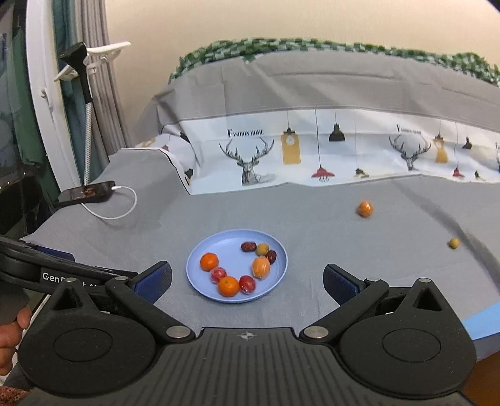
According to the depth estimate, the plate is 51.4 cm from the camera.
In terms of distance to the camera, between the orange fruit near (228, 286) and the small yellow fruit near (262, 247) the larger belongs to the small yellow fruit.
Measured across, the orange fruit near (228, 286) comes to 3.9 cm.
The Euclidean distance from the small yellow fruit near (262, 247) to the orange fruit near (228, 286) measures 12.3 cm.
